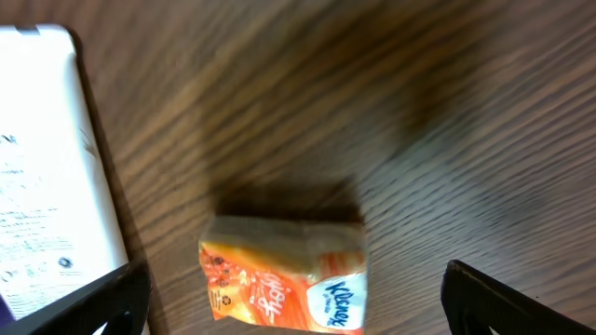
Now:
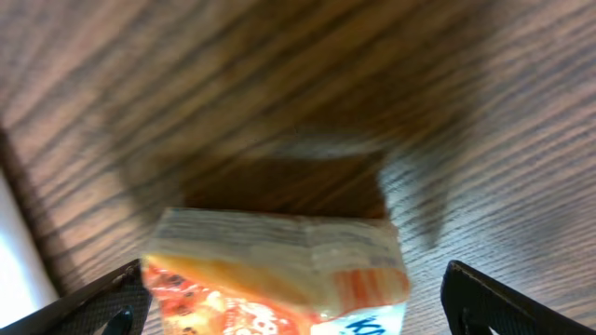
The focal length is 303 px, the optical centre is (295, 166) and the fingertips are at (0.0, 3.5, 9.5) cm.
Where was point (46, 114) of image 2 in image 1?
[139, 155]
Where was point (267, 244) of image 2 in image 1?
[277, 237]
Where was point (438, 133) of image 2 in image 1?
[386, 163]
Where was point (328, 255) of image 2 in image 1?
[316, 244]
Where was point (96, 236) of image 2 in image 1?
[163, 236]
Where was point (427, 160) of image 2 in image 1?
[382, 181]
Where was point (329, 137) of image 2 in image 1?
[316, 167]
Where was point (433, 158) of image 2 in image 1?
[386, 180]
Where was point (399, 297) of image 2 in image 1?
[357, 269]
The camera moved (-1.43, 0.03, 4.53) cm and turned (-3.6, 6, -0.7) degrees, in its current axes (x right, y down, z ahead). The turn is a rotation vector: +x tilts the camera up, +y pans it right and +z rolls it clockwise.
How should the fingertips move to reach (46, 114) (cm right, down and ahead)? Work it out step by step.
Match in image 1: (139, 155)
Lens distortion: small
Corrected for the turn = (139, 155) rotated by (3.6, -6, 0.7) degrees = (96, 132)
Parallax in x = 96 - 46 = 50 px
Pixels from centre = 96 - 295 = -199 px
Depth = (focal length × move right - pixels from centre × move ahead) / parallax = (303 × (-1.43) - (-199) × 4.53) / 50 = (-433.29 - (-901.47)) / 50 = 468.18 / 50 = 9.4 cm
Right of the camera = (x - centre x) × depth / focal length = (46 - 295) × 9.4 / 303 = -7.7 cm
Down from the camera = (y - centre y) × depth / focal length = (114 - 166) × 9.4 / 303 = -1.6 cm
From the fingertips = (right, down, depth) - fingertips = (-7.7, -1.6, 9.4) - (0.0, 3.5, 9.5) = (-7.7, -5.1, -0.1) cm
Is that point where the fingertips would close? no
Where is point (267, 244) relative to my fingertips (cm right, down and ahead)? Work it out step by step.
Match in image 1: (277, 237)
Lens distortion: small
Corrected for the turn = (277, 237) rotated by (3.6, -6, 0.7) degrees = (245, 217)
Parallax in y = 217 - 244 = -27 px
Pixels from centre = 217 - 166 = 51 px
Depth = (focal length × move down - pixels from centre × move ahead) / parallax = (303 × 0.03 - 51 × 4.53) / (-27) = (9.09 - 231.03) / (-27) = -221.94 / (-27) = 8.2 cm
Right of the camera = (x - centre x) × depth / focal length = (267 - 295) × 8.2 / 303 = -0.8 cm
Down from the camera = (y - centre y) × depth / focal length = (244 - 166) × 8.2 / 303 = 2.1 cm
From the fingertips = (right, down, depth) - fingertips = (-0.8, 2.1, 8.2) - (0.0, 3.5, 9.5) = (-0.8, -1.4, -1.3) cm
Is that point where the fingertips would close? maybe
